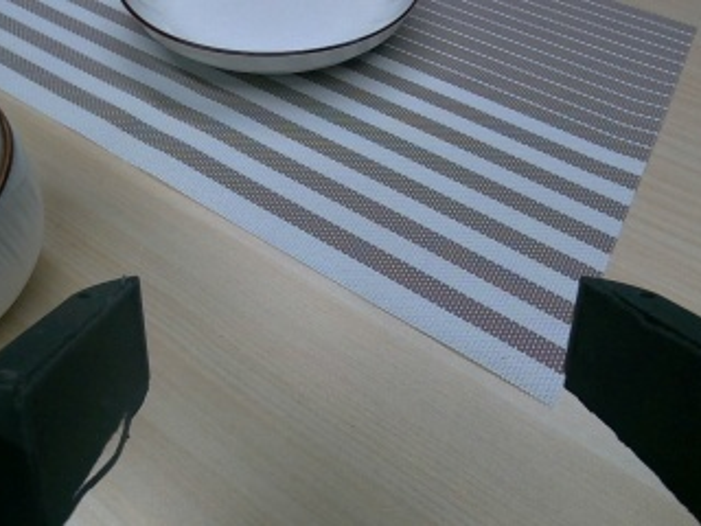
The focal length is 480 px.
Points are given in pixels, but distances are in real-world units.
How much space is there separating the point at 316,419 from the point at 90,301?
11.5 centimetres

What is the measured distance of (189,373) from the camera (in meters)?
0.178

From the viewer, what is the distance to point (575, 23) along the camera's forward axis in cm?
32.8

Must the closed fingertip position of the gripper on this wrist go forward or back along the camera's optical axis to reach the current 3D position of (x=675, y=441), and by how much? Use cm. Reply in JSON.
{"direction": "back", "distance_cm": 3.9}

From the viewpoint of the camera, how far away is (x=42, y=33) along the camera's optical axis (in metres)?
0.280

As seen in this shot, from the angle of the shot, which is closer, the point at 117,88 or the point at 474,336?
the point at 474,336

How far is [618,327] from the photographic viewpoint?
84 millimetres

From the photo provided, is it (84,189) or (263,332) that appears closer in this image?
(263,332)

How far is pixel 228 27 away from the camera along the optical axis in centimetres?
28.6

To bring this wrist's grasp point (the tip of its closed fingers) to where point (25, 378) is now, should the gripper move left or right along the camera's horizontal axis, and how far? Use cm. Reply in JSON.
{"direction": "left", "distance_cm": 4.1}

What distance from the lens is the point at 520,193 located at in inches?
9.50

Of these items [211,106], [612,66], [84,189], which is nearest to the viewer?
[84,189]

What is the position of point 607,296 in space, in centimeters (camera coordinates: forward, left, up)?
(8.6, -4.5, -0.6)

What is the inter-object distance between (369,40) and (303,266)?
12.9cm

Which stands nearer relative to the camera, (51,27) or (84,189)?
(84,189)

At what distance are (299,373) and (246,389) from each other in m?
0.021

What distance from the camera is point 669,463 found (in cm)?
7.5

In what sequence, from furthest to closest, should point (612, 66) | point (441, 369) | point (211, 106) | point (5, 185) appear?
point (612, 66), point (211, 106), point (441, 369), point (5, 185)

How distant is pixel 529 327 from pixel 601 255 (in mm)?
56

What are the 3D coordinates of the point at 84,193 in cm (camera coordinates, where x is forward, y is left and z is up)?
(21.8, 12.8, 3.3)

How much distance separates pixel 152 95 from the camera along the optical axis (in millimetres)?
257

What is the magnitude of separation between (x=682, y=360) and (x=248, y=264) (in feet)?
0.537

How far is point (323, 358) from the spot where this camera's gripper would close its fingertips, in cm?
8.1

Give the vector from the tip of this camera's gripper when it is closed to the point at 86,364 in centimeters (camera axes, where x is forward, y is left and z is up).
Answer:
(-4.5, 3.9, -0.9)

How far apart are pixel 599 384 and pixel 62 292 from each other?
0.637ft

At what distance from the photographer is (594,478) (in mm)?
173

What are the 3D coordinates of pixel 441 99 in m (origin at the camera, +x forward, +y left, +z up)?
(0.274, -0.051, 0.093)
